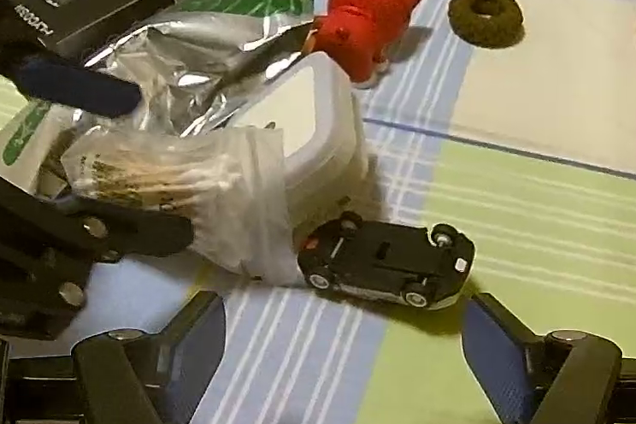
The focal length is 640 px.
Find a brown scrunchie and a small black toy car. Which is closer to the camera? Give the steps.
Brown scrunchie: pixel (483, 14), depth: about 37.6 cm
Small black toy car: pixel (355, 257), depth: about 23.1 cm
Comparison: 23.1 < 37.6
Closer: small black toy car
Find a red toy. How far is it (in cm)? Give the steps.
Location: (369, 10)
Edge pixels: (327, 1), (395, 40)
Span in the image = sqrt((395 - 327)^2 + (40 - 1)^2) = 78 px
Physical span: about 4.1 cm
Depth = focal length * physical span / span in the image = 640 * 4.1 / 78 = 33.6 cm
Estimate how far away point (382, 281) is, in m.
0.222
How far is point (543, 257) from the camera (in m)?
0.252
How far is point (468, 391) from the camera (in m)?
0.210
